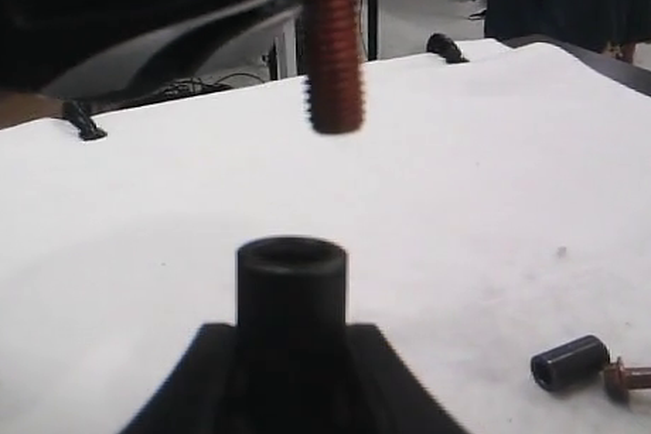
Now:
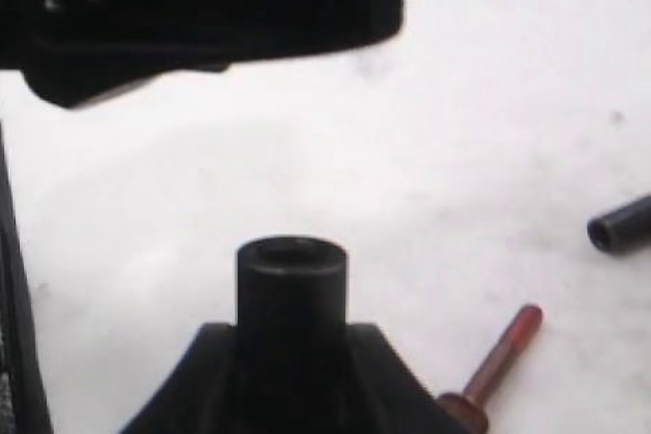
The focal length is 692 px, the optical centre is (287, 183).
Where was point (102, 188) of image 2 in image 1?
[62, 274]
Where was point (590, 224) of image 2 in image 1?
[534, 360]
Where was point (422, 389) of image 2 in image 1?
on the gripper
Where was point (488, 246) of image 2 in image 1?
[438, 373]
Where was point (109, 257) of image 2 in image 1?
[63, 350]
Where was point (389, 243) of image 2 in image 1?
hidden
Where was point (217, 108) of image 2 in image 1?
[184, 202]
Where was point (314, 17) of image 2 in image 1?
moved
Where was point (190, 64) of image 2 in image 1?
moved
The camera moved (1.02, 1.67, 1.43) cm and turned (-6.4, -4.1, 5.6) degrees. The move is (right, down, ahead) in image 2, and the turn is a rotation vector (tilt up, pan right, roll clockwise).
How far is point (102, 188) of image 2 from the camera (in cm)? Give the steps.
Match in image 1: (62, 274)
Lens distortion: small
Corrected for the turn = (62, 274) rotated by (6.4, 4.1, -5.6) degrees = (123, 214)
Shift in y = 214 - 188 = 26 px
Pixels from centre = 214 - 183 = 31 px
Depth = (focal length * move down - pixels from centre * move ahead) / shift = (692 * 1.67 - 31 * 1.43) / 26 = (1155.64 - 44.33) / 26 = 1111.31 / 26 = 42.7 cm
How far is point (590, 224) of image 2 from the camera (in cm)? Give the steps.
Match in image 1: (534, 360)
Lens distortion: small
Corrected for the turn = (534, 360) rotated by (6.4, 4.1, -5.6) degrees = (598, 256)
Shift in y = 256 - 224 = 32 px
Pixels from centre = 256 - 183 = 73 px
Depth = (focal length * move down - pixels from centre * move ahead) / shift = (692 * 1.67 - 73 * 1.43) / 32 = (1155.64 - 104.39) / 32 = 1051.25 / 32 = 32.9 cm
